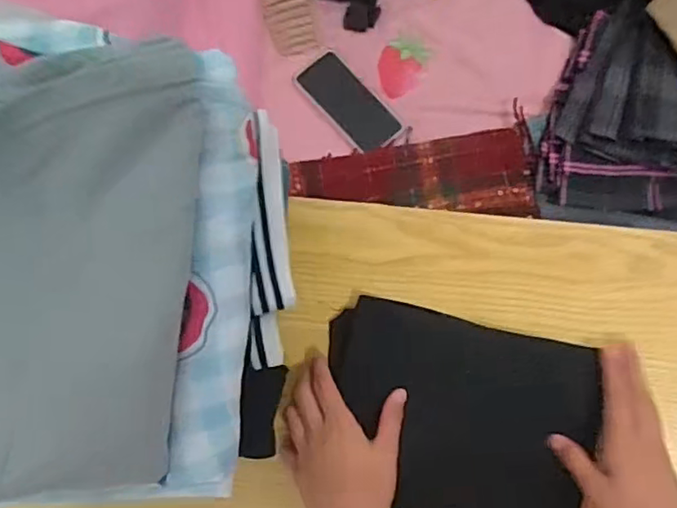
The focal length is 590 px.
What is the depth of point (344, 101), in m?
0.857
